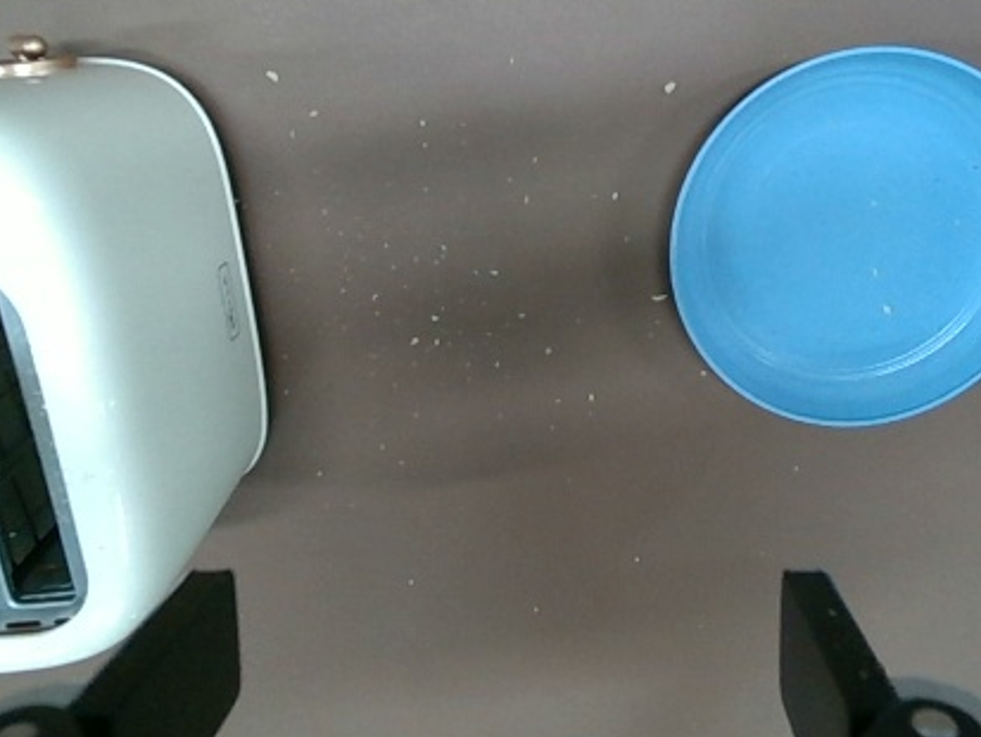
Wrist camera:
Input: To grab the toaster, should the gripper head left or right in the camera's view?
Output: left
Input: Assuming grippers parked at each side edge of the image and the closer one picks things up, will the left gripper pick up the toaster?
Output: yes
